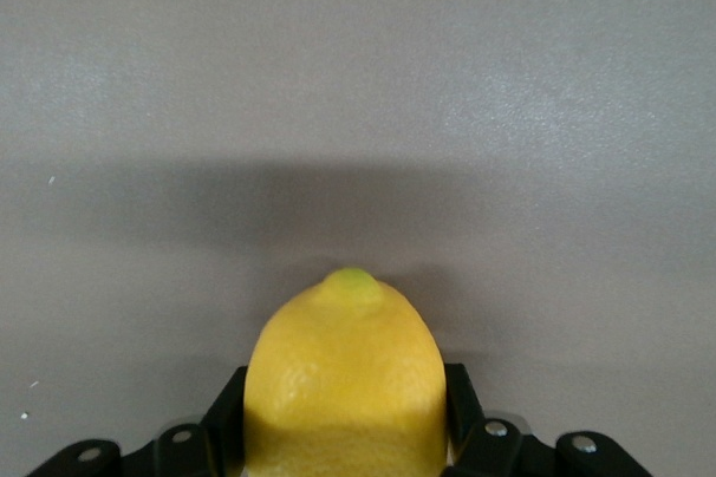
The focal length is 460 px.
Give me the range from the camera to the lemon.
12.2 cm from the camera.

